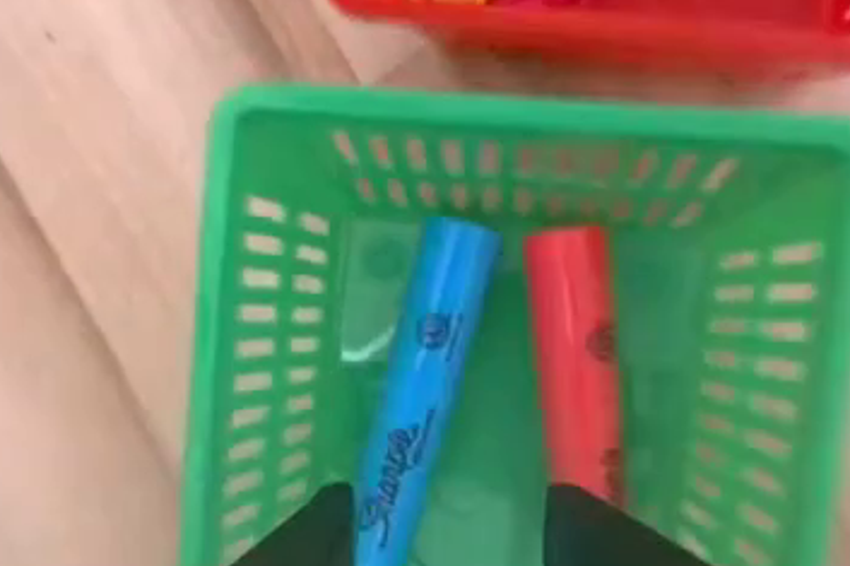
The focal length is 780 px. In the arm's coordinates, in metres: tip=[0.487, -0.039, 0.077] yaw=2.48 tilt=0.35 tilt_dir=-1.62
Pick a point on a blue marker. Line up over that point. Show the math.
Blue marker: at (410, 417)
Where the gripper would land: (494, 435)
Error right in the picture ≈ -0.017 m
Error up in the picture ≈ 0.006 m
Picture right, in the arm's axes = (cos(yaw), sin(yaw)) = (cos(2.48), sin(2.48)) = (-0.789, 0.614)
Picture up, in the arm's axes = (-sin(yaw), cos(yaw)) = (-0.614, -0.789)
Move = error right × picture right + error up × picture up = -0.017 × (-0.789, 0.614) + 0.006 × (-0.614, -0.789) = (0.010, -0.015) m
Target = tip + move = (0.487, -0.039) + (0.010, -0.015) = (0.497, -0.054) m
Distance to move = √(0.010² + (-0.015)²) = 0.018 m
Already lined up (within 0.02 m)? 0.018 < 0.02, so yes
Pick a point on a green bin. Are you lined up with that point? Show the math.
Green bin: at (270, 335)
Where the gripper would land: (494, 435)
Error right in the picture ≈ -0.044 m
Error up in the picture ≈ 0.024 m
Picture right, in the arm's axes = (cos(yaw), sin(yaw)) = (cos(2.48), sin(2.48)) = (-0.789, 0.614)
Picture up, in the arm's axes = (-sin(yaw), cos(yaw)) = (-0.614, -0.789)
Move = error right × picture right + error up × picture up = -0.044 × (-0.789, 0.614) + 0.024 × (-0.614, -0.789) = (0.020, -0.046) m
Target = tip + move = (0.487, -0.039) + (0.020, -0.046) = (0.507, -0.085) m
Distance to move = √(0.020² + (-0.046)²) = 0.050 m
Lined up (within 0.02 m)? 0.050 ≥ 0.02, so no
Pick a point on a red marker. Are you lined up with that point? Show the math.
Red marker: at (574, 357)
Where the gripper would land: (494, 435)
Error right in the picture ≈ 0.019 m
Error up in the picture ≈ 0.020 m
Picture right, in the arm's axes = (cos(yaw), sin(yaw)) = (cos(2.48), sin(2.48)) = (-0.789, 0.614)
Picture up, in the arm's axes = (-sin(yaw), cos(yaw)) = (-0.614, -0.789)
Move = error right × picture right + error up × picture up = 0.019 × (-0.789, 0.614) + 0.020 × (-0.614, -0.789) = (-0.027, -0.004) m
Target = tip + move = (0.487, -0.039) + (-0.027, -0.004) = (0.460, -0.043) m
Distance to move = √((-0.027)² + (-0.004)²) = 0.027 m
Lined up (within 0.02 m)? 0.027 ≥ 0.02, so no
